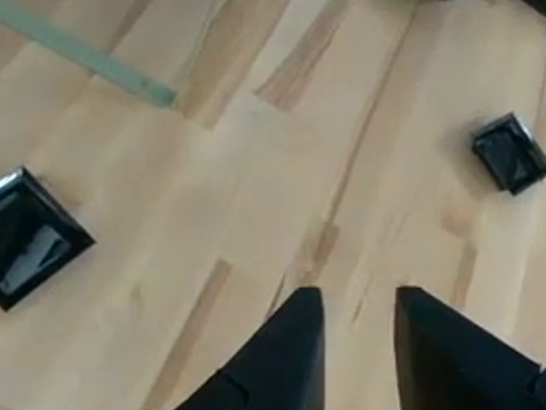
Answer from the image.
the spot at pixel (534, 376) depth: 7.1 centimetres
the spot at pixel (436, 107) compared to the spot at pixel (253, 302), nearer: The spot at pixel (253, 302)
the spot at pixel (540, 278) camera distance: 50.6 centimetres
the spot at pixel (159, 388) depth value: 37.5 centimetres
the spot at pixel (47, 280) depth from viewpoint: 38.0 centimetres
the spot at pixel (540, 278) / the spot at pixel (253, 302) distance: 24.2 centimetres
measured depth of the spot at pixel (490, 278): 48.9 centimetres
